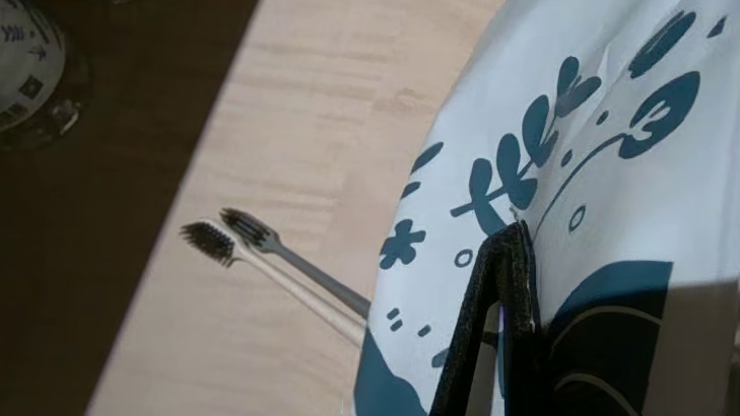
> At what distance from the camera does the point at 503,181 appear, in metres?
~0.130 m
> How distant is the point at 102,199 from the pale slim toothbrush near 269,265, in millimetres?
~96 mm
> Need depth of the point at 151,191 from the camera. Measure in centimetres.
~33.6 cm
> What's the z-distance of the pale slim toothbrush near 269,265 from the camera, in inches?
~11.9 in
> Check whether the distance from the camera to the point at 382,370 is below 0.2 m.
yes
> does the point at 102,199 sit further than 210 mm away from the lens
yes
